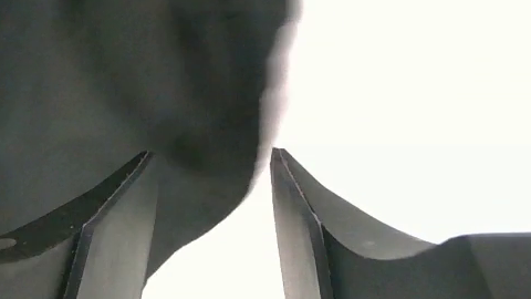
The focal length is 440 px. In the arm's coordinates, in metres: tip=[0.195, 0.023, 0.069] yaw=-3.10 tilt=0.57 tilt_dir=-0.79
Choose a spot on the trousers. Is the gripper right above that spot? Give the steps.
Trousers: at (72, 0)
Going straight down, the gripper lands at: (255, 107)
Offset right in the picture ≈ -0.072 m
Offset up in the picture ≈ 0.043 m
Picture right, in the arm's axes = (cos(yaw), sin(yaw)) = (cos(-3.10), sin(-3.10)) = (-0.999, -0.042)
Picture up, in the arm's axes = (-sin(yaw), cos(yaw)) = (0.042, -0.999)
Move = offset right × picture right + offset up × picture up = -0.072 × (-0.999, -0.042) + 0.043 × (0.042, -0.999) = (0.074, -0.040) m
Goal = tip + move = (0.195, 0.023) + (0.074, -0.040) = (0.269, -0.017) m
Length of the move = √(0.074² + (-0.040)²) = 0.084 m
Lined up (within 0.02 m)? 0.084 ≥ 0.02, so no
